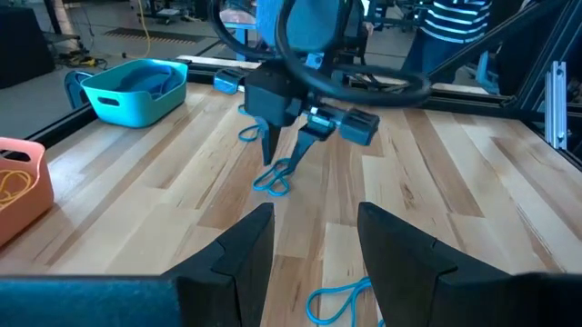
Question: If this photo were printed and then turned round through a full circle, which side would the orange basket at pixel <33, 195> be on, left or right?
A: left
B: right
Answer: A

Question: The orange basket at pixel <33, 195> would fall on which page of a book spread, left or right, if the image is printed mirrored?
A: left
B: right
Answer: B

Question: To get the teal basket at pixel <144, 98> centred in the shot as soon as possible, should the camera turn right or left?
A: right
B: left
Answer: B

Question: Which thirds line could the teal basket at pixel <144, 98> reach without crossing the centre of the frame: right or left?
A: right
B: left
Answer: B

